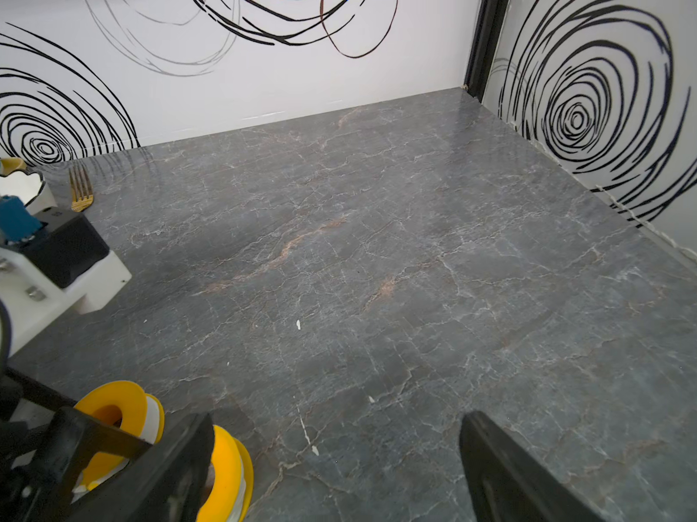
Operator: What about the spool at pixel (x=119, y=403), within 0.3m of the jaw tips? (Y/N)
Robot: Y
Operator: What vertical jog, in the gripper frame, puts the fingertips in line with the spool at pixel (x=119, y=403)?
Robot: 0.072m down
